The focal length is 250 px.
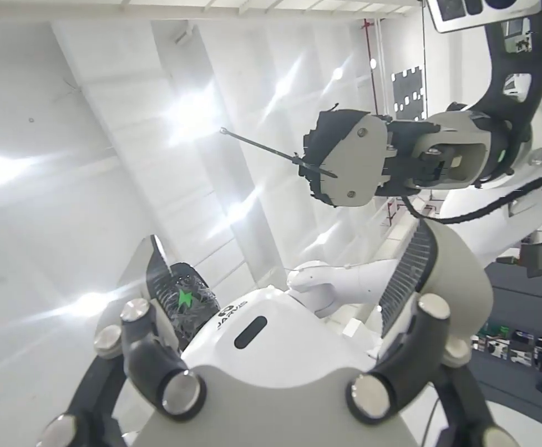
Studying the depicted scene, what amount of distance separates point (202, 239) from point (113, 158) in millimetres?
1369

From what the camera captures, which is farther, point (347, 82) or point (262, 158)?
point (347, 82)

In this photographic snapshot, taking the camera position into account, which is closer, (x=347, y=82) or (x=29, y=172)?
(x=29, y=172)

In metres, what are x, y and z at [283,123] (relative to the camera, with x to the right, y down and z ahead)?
(0.223, -1.744, 4.275)

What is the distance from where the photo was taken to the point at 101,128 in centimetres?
263.3

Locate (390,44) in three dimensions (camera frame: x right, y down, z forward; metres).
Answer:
(2.955, -4.410, 5.884)

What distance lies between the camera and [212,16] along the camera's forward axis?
298.8cm

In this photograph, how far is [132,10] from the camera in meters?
2.294

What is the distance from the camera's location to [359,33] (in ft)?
18.833

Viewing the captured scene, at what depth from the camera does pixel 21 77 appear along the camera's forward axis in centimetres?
224.4

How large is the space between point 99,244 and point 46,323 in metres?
0.832

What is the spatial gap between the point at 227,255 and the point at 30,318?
2.101 meters

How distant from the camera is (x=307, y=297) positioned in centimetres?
58.2

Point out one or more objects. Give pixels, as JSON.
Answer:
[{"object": "zip tie", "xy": [272, 151]}]

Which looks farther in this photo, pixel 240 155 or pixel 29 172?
pixel 240 155

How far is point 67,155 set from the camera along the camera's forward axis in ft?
8.136

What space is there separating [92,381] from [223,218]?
11.859 feet

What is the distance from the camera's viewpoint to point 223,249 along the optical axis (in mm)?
3651
